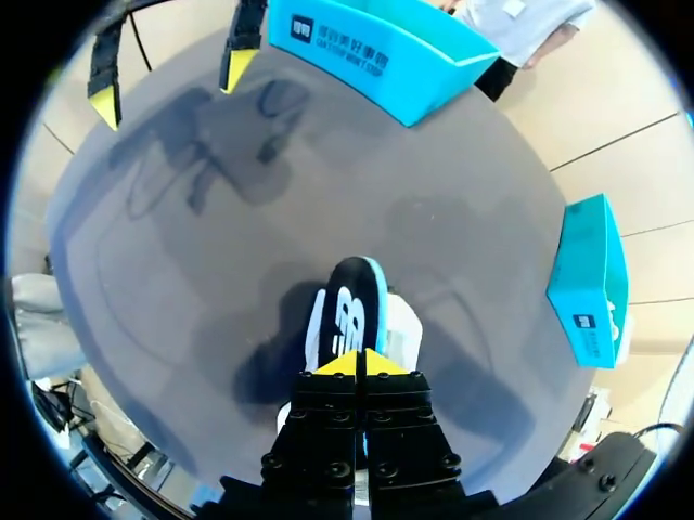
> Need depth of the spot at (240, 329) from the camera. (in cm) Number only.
21.7
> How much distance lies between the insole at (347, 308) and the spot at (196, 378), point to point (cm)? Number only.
22.5
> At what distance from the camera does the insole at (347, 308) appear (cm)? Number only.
13.1
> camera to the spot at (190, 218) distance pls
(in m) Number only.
0.213
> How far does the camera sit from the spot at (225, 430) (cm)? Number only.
19.1
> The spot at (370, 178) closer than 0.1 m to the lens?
Nope
